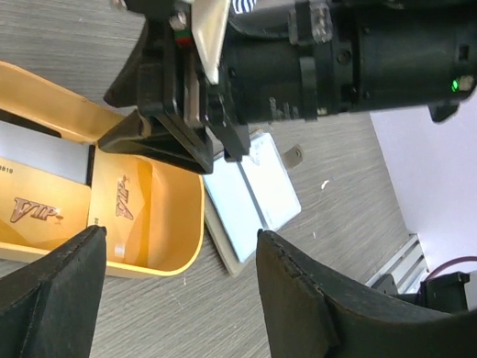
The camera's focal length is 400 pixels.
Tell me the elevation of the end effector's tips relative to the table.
The tips are 136 mm up.

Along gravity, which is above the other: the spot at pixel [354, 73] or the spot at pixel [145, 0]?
It's the spot at pixel [354, 73].

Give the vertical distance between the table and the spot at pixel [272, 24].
Its height is 165 mm.

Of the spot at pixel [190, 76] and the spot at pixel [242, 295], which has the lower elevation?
The spot at pixel [242, 295] is lower.

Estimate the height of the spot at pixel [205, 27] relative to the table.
It's 159 mm up.

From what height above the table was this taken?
The camera is at 244 mm.

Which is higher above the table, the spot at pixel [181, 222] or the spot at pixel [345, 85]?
It's the spot at pixel [345, 85].

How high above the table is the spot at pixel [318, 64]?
It's 177 mm up.

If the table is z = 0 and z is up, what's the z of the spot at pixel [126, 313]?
It's 0 mm up.

